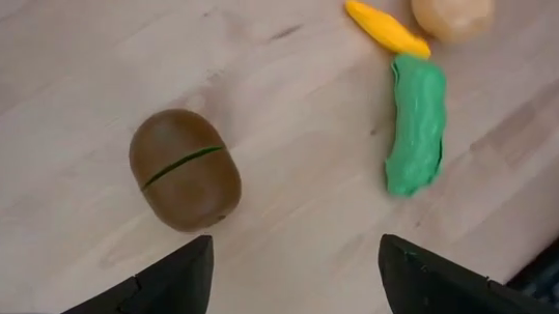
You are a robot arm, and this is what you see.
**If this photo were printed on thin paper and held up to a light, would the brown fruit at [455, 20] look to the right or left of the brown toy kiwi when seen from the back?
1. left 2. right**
1.

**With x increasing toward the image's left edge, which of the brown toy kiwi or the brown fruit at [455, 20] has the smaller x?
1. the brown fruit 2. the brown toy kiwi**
1.

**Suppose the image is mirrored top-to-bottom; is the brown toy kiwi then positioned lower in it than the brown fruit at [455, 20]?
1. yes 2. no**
2.

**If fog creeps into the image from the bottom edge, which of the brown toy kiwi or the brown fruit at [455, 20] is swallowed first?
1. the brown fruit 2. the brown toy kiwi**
2.

